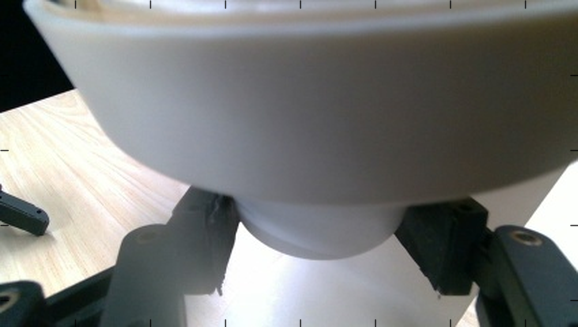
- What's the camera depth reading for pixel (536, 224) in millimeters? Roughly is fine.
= 238
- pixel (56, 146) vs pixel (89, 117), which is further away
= pixel (89, 117)
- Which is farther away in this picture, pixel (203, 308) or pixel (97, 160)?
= pixel (97, 160)
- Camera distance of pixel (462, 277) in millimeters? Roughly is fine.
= 74
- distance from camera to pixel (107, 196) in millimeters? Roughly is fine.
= 280
